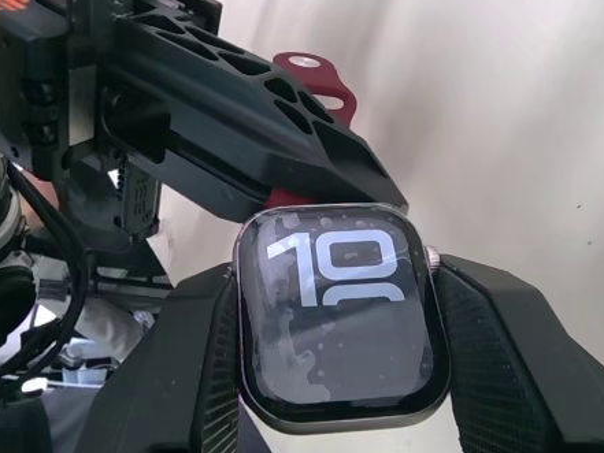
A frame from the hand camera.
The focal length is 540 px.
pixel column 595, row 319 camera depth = 0.117 metres
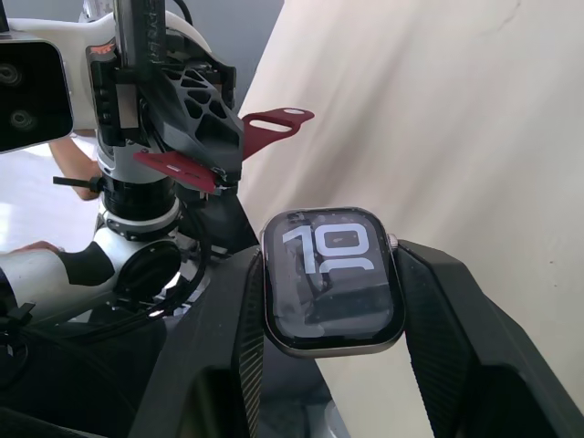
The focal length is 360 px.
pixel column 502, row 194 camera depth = 0.149 metres
